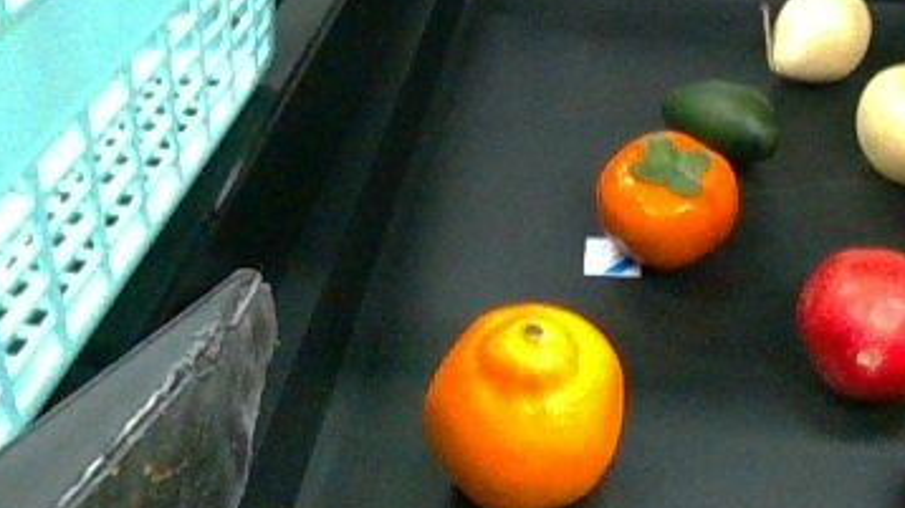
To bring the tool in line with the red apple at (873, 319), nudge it right.
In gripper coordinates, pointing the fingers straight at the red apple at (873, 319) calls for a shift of 14.1 cm to the right and 28.6 cm down.
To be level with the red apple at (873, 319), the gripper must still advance 31.6 cm.
